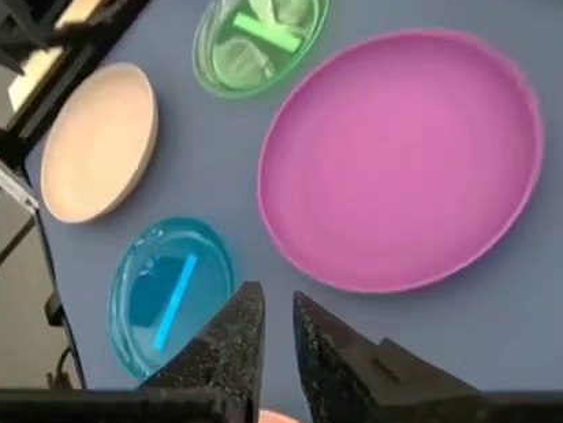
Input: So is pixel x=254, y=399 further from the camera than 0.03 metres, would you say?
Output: Yes
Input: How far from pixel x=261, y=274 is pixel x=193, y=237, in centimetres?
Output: ~8.5 centimetres
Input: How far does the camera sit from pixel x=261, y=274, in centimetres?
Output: ~36.7 centimetres
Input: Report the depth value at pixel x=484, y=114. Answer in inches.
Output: ~12.2 inches
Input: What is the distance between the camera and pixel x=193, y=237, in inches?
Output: ~16.2 inches
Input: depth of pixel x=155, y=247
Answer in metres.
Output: ~0.431 metres
